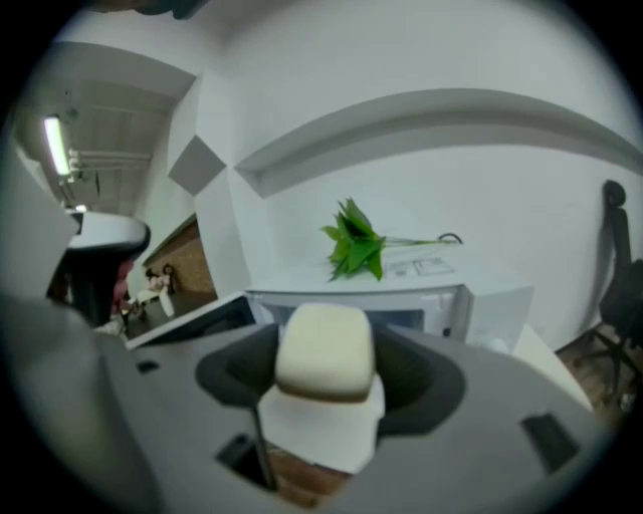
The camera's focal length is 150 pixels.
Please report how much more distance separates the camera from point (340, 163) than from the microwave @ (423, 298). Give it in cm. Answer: Approx. 42.8 cm
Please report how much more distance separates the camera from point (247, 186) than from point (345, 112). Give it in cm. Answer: Approx. 27.3 cm
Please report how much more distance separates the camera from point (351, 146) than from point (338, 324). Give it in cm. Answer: Approx. 46.0 cm
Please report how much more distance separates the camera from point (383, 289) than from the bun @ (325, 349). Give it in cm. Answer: Approx. 9.3 cm
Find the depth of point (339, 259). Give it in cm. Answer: Approx. 26.4 cm
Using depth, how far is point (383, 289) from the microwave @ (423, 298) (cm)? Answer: Approx. 4.8 cm
